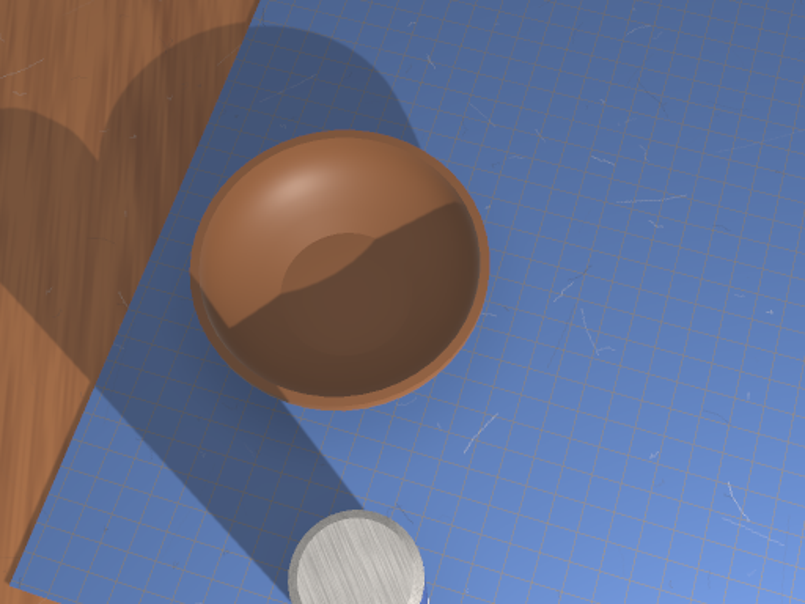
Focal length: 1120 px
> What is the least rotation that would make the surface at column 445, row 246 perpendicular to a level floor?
49 deg
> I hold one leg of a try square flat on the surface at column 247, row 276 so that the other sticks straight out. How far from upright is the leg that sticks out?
34 deg
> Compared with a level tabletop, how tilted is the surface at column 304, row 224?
29 deg
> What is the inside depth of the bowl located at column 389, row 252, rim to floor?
4.4 centimetres
